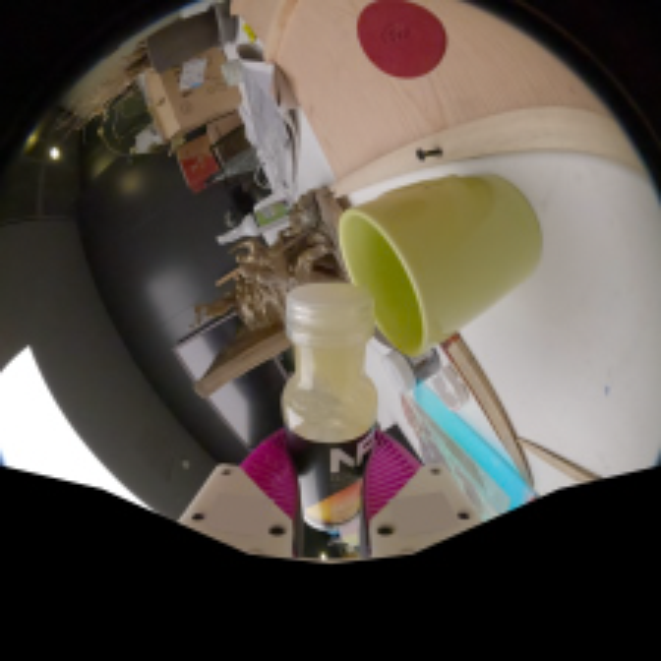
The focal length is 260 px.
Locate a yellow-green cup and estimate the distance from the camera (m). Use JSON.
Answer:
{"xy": [438, 258], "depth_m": 0.085}

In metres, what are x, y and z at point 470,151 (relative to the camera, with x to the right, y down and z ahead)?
(0.072, -0.092, 0.094)

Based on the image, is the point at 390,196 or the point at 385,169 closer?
the point at 390,196

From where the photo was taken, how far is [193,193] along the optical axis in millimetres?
1891

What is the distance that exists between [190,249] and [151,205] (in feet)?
2.211

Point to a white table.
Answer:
(576, 355)

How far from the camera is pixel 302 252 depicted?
404 mm

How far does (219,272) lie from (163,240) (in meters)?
0.685

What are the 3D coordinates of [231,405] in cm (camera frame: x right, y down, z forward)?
(-107.7, 82.1, 253.4)

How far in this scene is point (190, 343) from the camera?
7.314ft

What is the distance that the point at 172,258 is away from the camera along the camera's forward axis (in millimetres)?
2030

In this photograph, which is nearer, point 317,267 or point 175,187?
point 317,267

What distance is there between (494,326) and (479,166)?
0.123 metres

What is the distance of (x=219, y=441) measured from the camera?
8.903 ft

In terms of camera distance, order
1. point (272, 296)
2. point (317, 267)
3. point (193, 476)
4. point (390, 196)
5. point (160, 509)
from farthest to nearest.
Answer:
point (193, 476)
point (160, 509)
point (272, 296)
point (317, 267)
point (390, 196)

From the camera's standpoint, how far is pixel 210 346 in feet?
7.525

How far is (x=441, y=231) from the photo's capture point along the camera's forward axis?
0.087 meters

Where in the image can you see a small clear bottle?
[329, 390]

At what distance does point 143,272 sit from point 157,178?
96.4 cm

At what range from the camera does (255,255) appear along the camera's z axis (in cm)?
49.0
